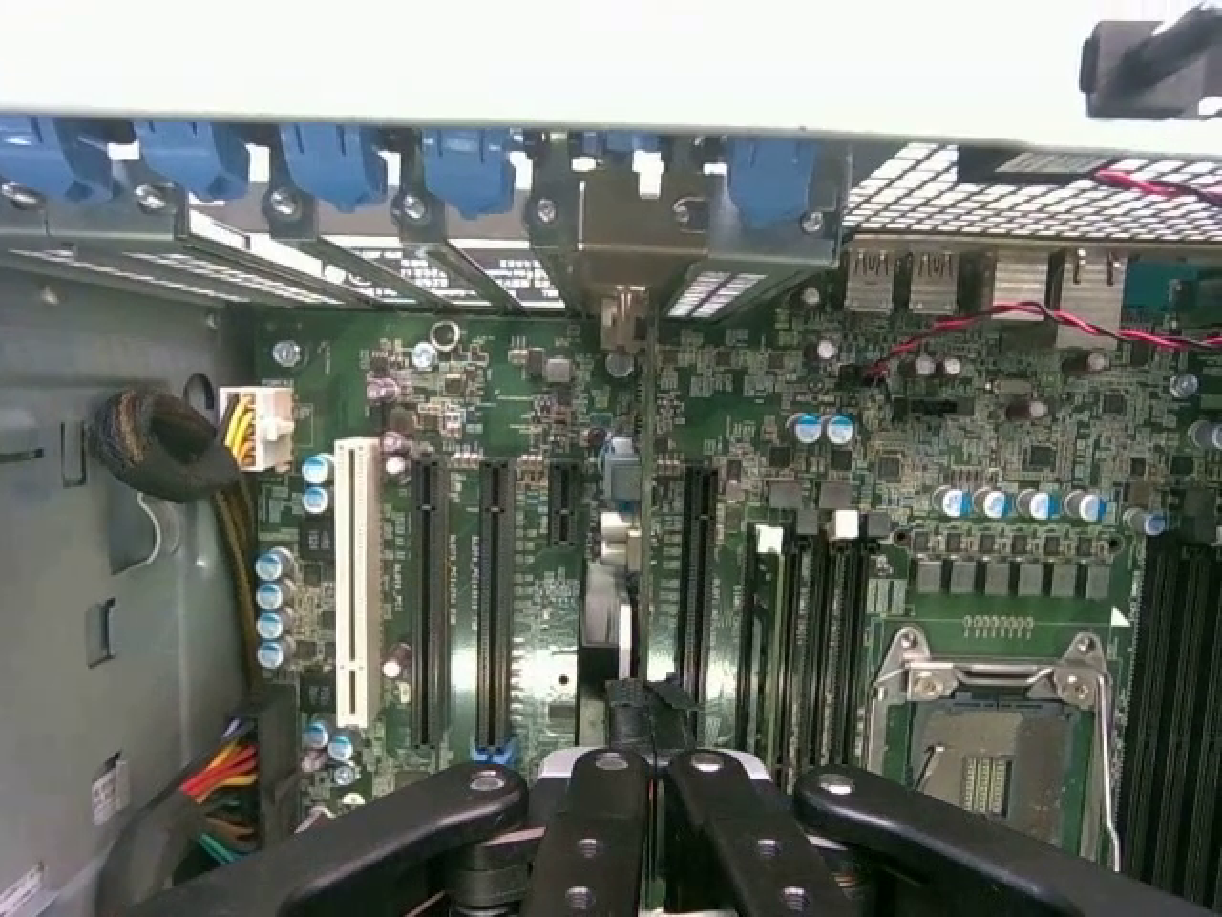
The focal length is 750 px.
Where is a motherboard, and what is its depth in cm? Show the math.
Location: (871, 543)
Opposite edges: (261, 522), (1143, 581)
Size in the image = sqrt((1143 - 261)^2 + (581 - 522)^2) = 884 px
Actual size ≈ 27.4 cm
Distance from the camera = focal length * actual size / size in the image = 750 * 27.4 / 884 = 23.2 cm
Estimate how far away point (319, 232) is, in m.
0.12
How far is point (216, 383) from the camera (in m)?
0.22
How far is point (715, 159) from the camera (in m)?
0.11
